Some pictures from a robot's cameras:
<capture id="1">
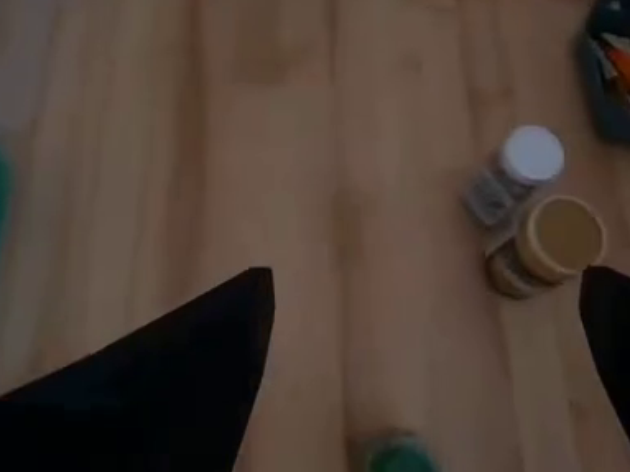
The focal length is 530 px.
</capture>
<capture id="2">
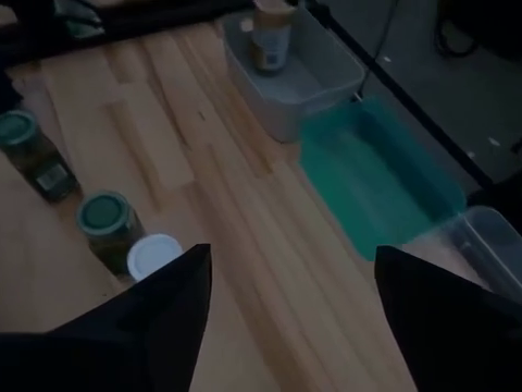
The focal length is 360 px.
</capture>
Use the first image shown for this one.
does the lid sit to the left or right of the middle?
right
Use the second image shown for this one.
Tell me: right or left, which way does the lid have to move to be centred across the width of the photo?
right
